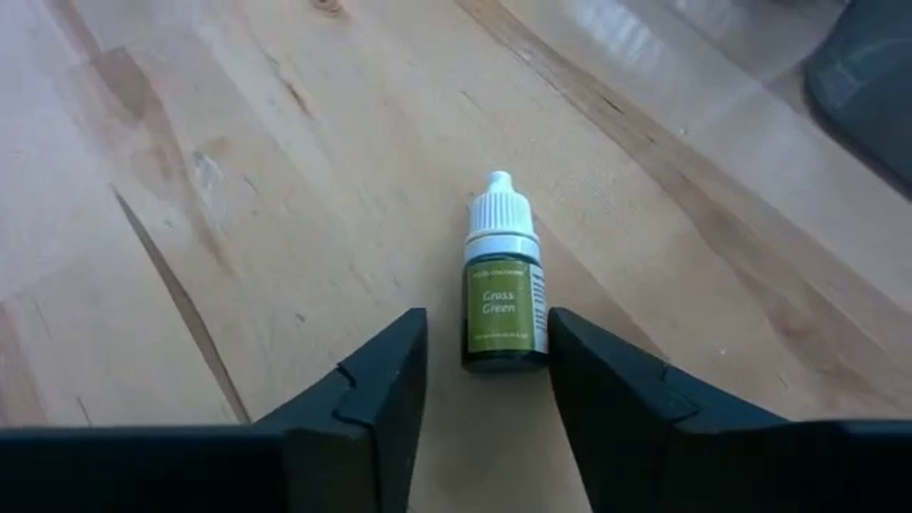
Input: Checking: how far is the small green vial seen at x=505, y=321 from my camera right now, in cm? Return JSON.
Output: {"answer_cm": 10}
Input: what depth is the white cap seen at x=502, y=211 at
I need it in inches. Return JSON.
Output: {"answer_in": 4}
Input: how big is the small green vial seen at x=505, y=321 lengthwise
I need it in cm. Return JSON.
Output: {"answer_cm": 5}
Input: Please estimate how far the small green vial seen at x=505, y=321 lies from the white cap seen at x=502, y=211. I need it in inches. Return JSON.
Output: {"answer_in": 1}
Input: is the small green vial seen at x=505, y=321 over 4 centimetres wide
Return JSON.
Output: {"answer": false}
